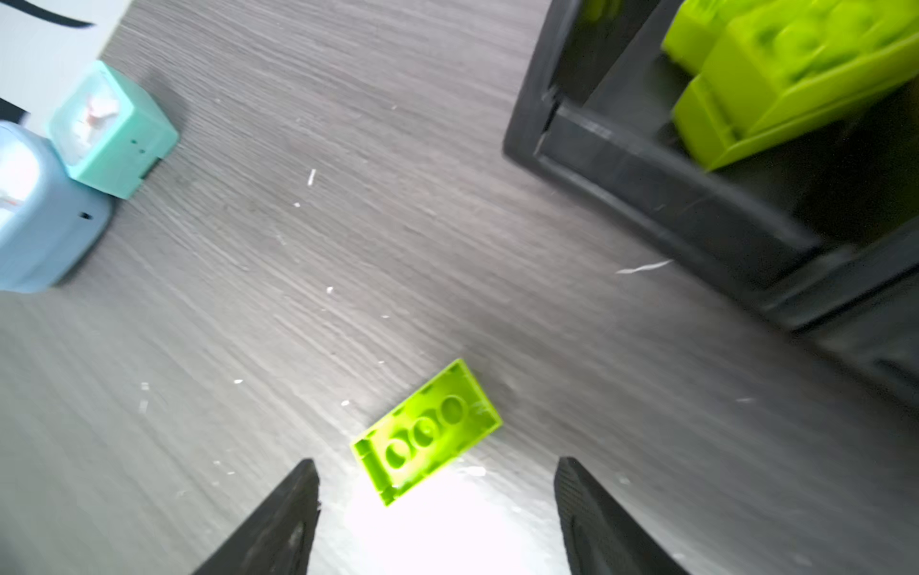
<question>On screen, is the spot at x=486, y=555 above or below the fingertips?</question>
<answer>below</answer>
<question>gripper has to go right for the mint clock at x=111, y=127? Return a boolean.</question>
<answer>false</answer>
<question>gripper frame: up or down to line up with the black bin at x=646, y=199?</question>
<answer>up</answer>
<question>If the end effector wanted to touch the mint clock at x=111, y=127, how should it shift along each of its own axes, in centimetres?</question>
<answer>20.3 cm to the left / 8.3 cm up / 16.4 cm forward</answer>
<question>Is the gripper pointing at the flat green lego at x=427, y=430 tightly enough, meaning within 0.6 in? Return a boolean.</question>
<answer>false</answer>
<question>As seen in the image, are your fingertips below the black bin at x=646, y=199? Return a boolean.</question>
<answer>true</answer>
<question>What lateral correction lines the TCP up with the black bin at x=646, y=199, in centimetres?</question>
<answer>7.7 cm to the right</answer>
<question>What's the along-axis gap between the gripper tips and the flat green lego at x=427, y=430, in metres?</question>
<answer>0.042 m</answer>
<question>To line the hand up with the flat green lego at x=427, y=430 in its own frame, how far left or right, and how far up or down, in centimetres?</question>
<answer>0.4 cm to the left / 3.1 cm down</answer>
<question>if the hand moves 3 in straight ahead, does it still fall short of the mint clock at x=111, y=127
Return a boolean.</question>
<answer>true</answer>
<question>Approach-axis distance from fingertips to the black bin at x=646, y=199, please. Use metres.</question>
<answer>0.056 m</answer>
